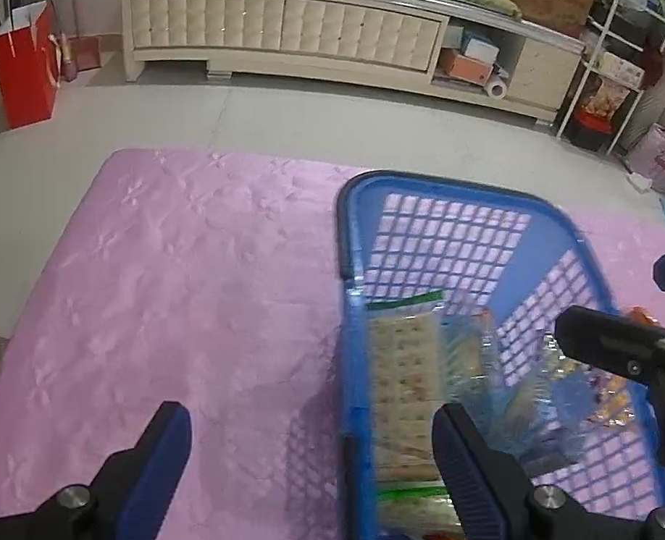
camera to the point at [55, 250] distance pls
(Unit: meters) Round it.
~0.35 m
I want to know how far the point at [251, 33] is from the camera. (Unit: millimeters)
~1348 mm
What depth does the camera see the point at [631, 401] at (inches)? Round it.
~8 in
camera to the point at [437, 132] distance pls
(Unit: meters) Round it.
~1.44 m
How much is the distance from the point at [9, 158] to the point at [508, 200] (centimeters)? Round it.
~139 cm
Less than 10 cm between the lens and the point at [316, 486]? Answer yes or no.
no
